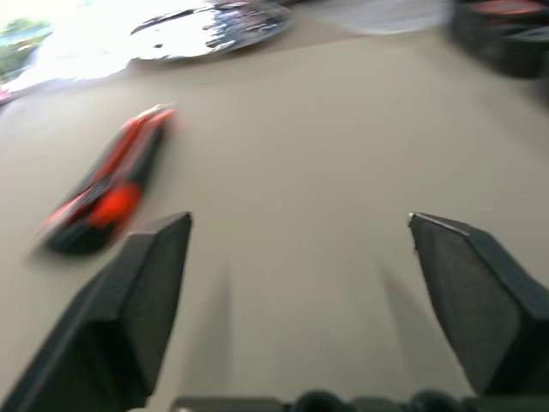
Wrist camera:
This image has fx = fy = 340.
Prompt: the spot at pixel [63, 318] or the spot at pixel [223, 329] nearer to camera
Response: spot at pixel [63, 318]

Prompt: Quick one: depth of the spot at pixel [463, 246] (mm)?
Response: 76

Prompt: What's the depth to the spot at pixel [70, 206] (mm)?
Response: 168

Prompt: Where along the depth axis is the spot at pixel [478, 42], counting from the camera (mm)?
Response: 236

